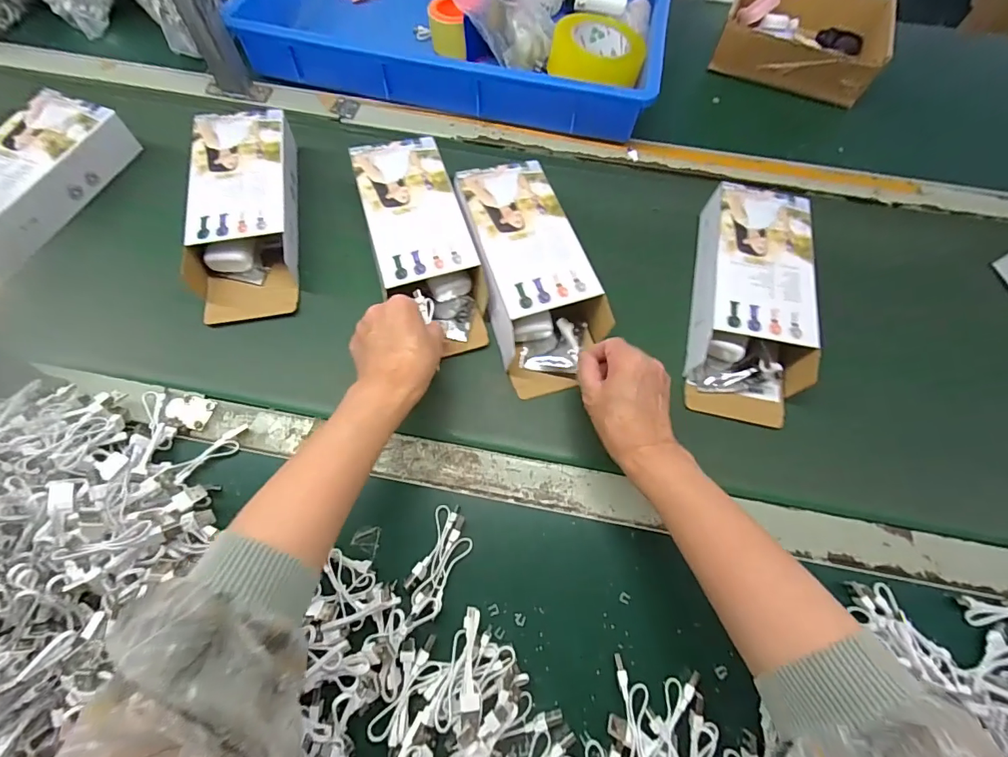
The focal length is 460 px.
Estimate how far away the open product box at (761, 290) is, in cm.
48.0
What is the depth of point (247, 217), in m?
0.483
